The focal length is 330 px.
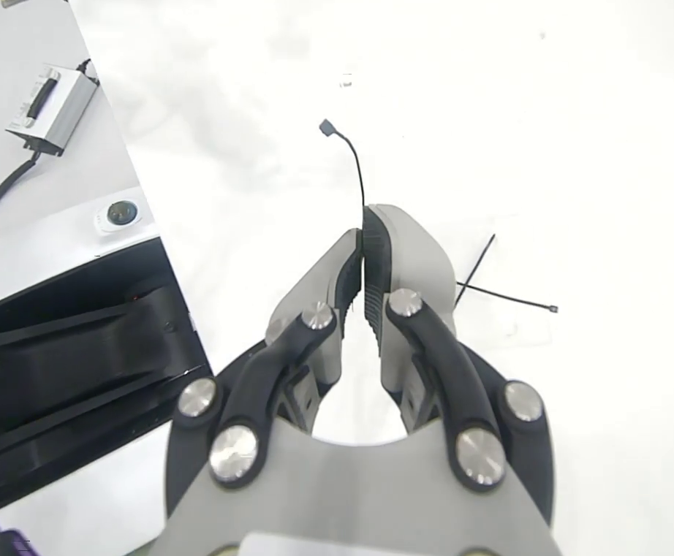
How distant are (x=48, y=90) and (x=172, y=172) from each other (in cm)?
111.9

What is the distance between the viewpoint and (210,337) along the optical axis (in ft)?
0.912

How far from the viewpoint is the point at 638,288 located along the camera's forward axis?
0.253 meters

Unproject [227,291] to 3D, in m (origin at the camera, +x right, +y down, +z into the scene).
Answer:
(-0.088, 0.007, 0.282)

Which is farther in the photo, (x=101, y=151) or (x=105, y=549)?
(x=101, y=151)

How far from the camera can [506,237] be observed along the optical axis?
0.267 metres

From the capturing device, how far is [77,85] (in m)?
0.994

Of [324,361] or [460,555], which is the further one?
[324,361]

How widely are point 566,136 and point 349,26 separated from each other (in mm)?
240

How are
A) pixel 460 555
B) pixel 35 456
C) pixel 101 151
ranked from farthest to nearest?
pixel 101 151 > pixel 35 456 > pixel 460 555

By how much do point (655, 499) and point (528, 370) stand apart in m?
0.115

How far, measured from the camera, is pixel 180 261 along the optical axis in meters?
0.286

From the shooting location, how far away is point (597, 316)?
255 mm

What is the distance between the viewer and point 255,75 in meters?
0.299

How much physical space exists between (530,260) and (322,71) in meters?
0.263

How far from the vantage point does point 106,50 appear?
308 mm

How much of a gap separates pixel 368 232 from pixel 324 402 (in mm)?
190

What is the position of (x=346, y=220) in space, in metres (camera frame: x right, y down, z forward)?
(0.010, -0.053, 0.280)

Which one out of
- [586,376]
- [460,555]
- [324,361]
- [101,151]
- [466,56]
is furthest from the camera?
[101,151]

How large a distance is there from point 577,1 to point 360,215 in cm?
31.8

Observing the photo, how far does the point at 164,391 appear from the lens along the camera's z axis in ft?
2.300

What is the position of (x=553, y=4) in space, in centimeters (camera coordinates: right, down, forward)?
(22.1, -28.0, 27.3)

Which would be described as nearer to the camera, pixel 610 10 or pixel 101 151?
pixel 610 10
